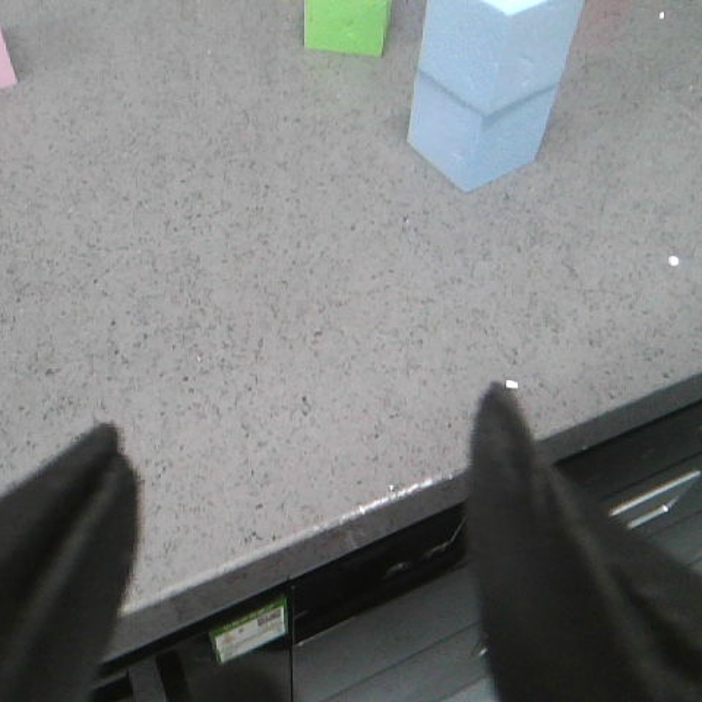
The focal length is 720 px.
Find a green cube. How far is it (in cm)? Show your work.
Position in the image: (340, 25)
Opposite edges: (304, 22), (386, 28)
Apparent size = sqrt((386 - 304)^2 + (28 - 22)^2) = 82 px
Real size: about 6.1 cm
Distance = focal length * real size / apparent size = 720 * 6.1 / 82 = 53.6 cm
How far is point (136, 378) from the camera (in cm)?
36.0
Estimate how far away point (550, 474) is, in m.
0.095
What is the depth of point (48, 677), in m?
0.081
